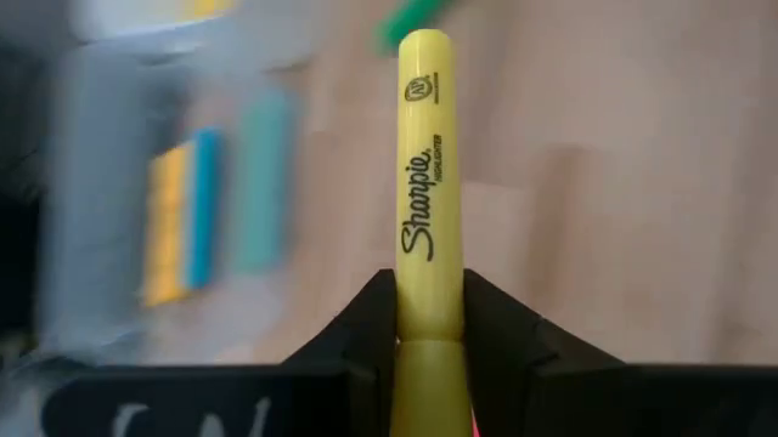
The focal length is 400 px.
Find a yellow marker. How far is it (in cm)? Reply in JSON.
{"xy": [163, 290], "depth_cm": 30.3}
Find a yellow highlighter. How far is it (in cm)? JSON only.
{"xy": [430, 407], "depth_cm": 8.0}
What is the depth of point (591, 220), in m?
0.200
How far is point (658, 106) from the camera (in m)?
0.190
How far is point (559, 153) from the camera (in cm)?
20.7
